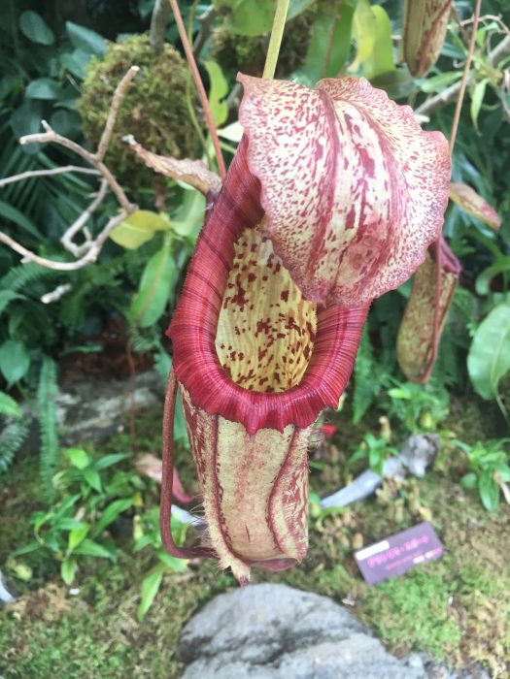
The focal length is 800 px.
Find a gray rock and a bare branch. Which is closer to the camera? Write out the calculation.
Gray rock: pixel (103, 405), depth ≈ 135.5 cm
Bare branch: pixel (81, 153), depth ≈ 88.8 cm
Depths: 88.8 < 135.5
Answer: bare branch
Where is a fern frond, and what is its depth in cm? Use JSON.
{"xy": [48, 424], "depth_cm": 120.5}
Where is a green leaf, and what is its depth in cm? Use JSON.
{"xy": [153, 288], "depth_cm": 112.5}
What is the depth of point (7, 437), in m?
1.22
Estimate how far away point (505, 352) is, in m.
1.31
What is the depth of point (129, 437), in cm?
129.5
